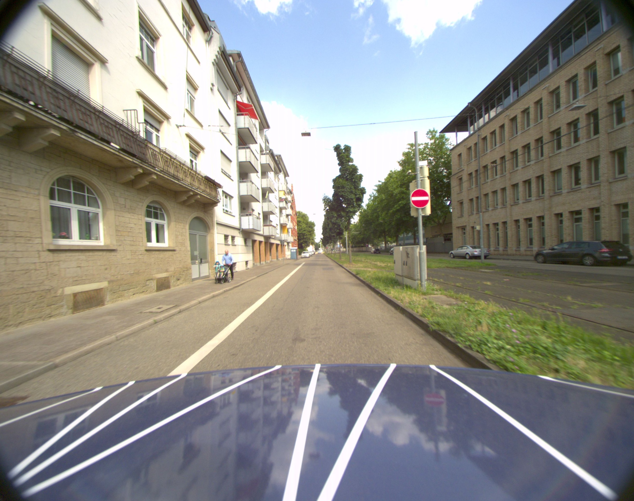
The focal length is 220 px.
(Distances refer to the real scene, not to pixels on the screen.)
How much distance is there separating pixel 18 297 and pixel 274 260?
2869 cm

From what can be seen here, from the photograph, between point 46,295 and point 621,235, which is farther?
point 621,235

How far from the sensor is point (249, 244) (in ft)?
68.2

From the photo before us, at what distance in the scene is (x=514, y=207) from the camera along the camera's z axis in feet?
72.7

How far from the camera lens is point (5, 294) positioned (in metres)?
4.65

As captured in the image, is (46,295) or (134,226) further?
(134,226)

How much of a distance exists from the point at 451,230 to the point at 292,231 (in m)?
34.2

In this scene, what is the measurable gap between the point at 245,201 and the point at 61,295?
15785mm

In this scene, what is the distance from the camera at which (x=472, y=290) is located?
25.7 ft

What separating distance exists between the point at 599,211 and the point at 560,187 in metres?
4.13

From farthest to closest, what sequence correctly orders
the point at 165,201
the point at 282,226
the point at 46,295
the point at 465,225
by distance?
the point at 282,226
the point at 465,225
the point at 165,201
the point at 46,295

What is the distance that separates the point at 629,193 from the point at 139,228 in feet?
87.9

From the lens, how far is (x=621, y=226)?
1466cm

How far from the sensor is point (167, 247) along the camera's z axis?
9.96 metres

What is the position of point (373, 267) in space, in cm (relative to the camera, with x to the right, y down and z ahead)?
(420, 114, 1704)

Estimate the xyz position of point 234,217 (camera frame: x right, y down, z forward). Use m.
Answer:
(-6.56, -2.77, 17.42)

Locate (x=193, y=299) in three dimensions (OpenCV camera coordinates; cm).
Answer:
(-465, 171, 830)

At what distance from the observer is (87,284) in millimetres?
6297

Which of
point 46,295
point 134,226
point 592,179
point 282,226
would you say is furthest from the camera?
point 282,226

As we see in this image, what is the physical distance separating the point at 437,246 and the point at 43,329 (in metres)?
41.2

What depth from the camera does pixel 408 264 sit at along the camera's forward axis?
295 inches

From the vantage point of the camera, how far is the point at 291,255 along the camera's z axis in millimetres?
50937

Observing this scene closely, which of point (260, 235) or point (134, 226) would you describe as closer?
point (134, 226)
